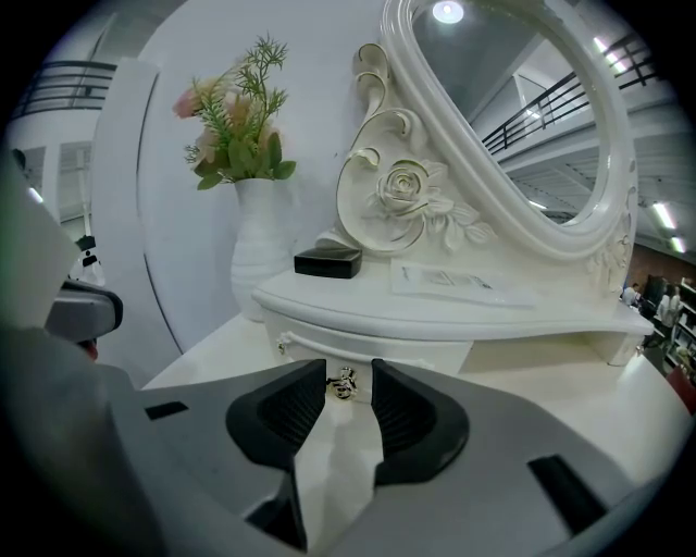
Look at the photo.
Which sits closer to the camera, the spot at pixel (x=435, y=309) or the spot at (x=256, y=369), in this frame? spot at pixel (x=435, y=309)
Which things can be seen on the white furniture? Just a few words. vase of flowers, mirror, black box, clear packet
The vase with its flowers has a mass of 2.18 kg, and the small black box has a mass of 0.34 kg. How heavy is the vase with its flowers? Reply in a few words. 2.18 kg
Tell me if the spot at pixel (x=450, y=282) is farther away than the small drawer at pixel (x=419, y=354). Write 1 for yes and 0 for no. 1
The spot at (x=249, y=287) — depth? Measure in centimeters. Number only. 20
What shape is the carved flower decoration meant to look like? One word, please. rose
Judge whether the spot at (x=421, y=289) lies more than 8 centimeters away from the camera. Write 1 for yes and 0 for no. 1
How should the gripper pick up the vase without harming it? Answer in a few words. gently, keeping it upright
